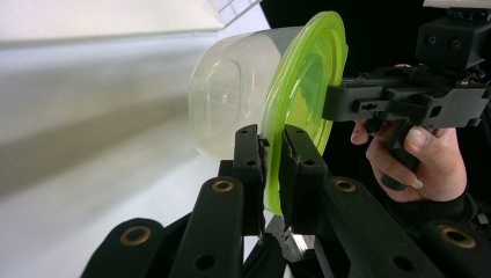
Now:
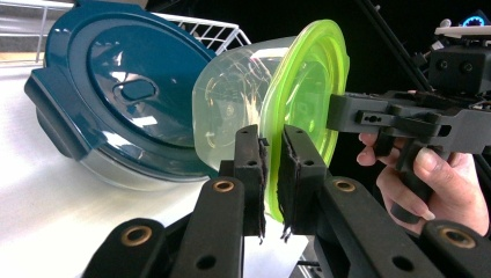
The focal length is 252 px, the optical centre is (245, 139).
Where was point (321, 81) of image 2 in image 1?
moved
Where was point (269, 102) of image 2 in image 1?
moved
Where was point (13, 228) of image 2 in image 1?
out of view
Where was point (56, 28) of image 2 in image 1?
out of view
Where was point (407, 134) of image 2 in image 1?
moved
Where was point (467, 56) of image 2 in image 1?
moved
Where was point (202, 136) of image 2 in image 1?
moved
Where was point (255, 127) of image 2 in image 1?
moved
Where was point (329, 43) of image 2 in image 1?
moved
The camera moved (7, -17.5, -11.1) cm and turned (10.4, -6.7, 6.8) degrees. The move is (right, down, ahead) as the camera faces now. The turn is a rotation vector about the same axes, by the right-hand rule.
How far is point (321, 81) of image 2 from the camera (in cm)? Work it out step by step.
Same point in image 1: it moved, so can't triangulate
Depth by eye ≈ 17.1 cm
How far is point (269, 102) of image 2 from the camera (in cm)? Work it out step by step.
Same point in image 1: it moved, so can't triangulate
Depth by eye ≈ 10.2 cm
